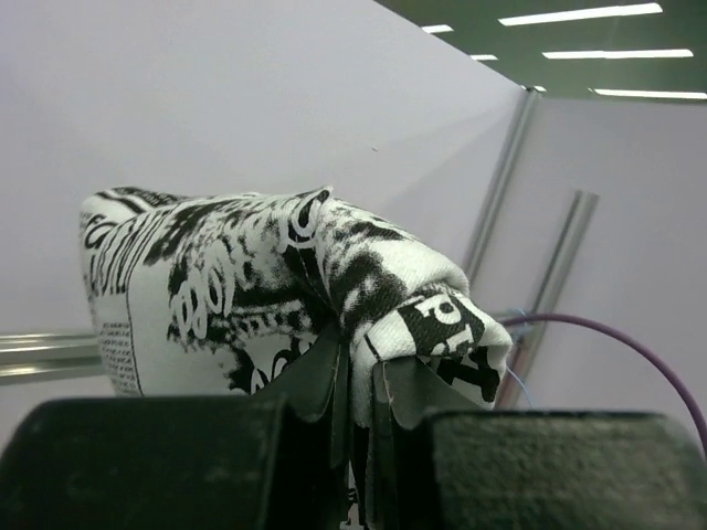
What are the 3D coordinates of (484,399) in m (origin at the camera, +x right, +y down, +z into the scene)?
(0.037, 0.040, 0.127)

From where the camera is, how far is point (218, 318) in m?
0.160

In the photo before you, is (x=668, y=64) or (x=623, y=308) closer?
(x=623, y=308)

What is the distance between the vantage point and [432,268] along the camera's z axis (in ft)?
0.383

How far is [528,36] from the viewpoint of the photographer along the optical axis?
8.401ft

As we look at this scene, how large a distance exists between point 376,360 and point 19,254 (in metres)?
0.605

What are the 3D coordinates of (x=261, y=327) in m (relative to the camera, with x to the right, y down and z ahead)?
(-0.035, 0.022, 0.153)

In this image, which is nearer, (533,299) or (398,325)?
(398,325)

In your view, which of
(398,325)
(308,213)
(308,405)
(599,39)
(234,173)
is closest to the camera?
(308,405)

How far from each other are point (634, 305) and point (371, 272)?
0.845 metres

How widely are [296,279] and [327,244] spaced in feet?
0.075

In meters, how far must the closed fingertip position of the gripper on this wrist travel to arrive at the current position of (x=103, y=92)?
0.527

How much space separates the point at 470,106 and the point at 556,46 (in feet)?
7.043

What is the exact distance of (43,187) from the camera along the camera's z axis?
0.513 m

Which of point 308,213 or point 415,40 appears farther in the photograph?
point 415,40

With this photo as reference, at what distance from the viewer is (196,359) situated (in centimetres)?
16.7

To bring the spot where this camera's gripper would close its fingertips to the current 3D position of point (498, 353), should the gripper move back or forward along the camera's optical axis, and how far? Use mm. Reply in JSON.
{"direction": "back", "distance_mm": 28}

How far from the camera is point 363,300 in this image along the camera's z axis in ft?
0.360

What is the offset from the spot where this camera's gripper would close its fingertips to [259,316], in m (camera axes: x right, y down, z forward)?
(-0.036, -0.001, 0.003)

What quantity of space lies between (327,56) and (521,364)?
0.639 meters

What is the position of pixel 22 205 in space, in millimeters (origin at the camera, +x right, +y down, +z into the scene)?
(-402, -71, 509)

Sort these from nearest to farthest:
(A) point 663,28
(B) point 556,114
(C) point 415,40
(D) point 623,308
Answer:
(C) point 415,40
(D) point 623,308
(B) point 556,114
(A) point 663,28

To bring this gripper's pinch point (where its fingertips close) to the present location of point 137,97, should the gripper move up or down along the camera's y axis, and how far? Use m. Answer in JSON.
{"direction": "up", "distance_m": 0.229}

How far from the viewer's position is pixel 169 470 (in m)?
0.031

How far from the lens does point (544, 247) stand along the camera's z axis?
0.912 meters

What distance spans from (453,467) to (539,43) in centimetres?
306.3

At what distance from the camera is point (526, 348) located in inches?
31.62
